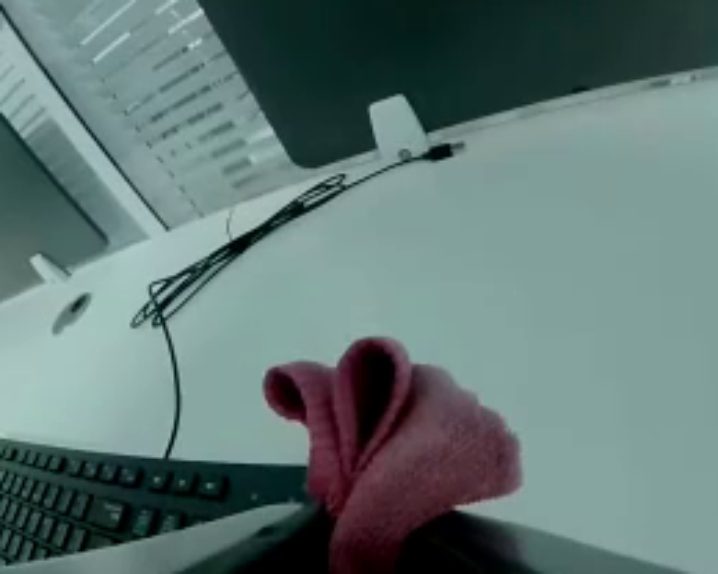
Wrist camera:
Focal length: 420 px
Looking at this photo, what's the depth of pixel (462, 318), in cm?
The distance between the lens and pixel (462, 318) is 21.0 cm.
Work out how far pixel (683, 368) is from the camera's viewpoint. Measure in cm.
Pixel (683, 368) appears at a camera distance of 14.2 cm.
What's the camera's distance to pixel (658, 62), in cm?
The depth of pixel (658, 62) is 26.5 cm.
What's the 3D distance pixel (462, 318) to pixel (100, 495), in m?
distance from pixel (462, 318) to pixel (100, 495) is roughly 0.223 m
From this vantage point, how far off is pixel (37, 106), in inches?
The range from the camera to pixel (37, 106) is 16.4 in.
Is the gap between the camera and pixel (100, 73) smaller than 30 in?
yes
